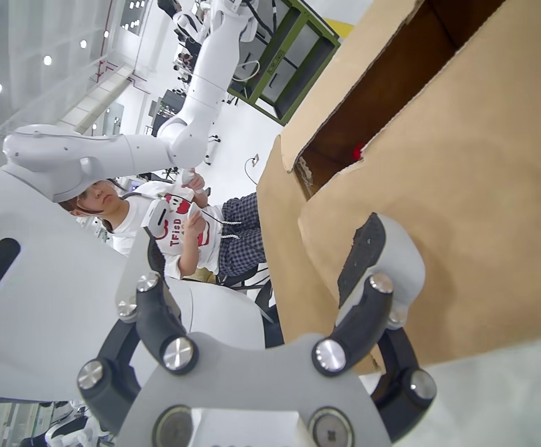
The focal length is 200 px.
<question>is the spot at pixel (x=301, y=346) further away than 10 cm from cam
(yes/no)</question>
<answer>No.</answer>
<question>Roughly how far is the spot at pixel (x=132, y=12) from the spot at pixel (x=202, y=277) in the actual scene? Report lengths in cm. Just the number.</question>
<answer>659.8</answer>
<question>How far off is the spot at pixel (x=160, y=207) from whoever took this picture? Report lengths in cm. Just the number.</question>
<answer>82.5</answer>
